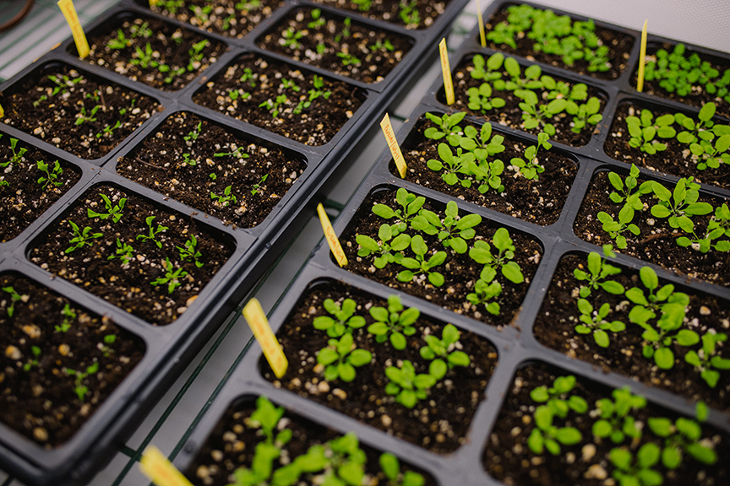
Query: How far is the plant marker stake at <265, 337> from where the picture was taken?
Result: about 30.3 centimetres
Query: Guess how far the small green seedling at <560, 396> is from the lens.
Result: about 31.5 centimetres
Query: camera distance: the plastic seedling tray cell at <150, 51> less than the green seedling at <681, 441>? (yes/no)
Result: no
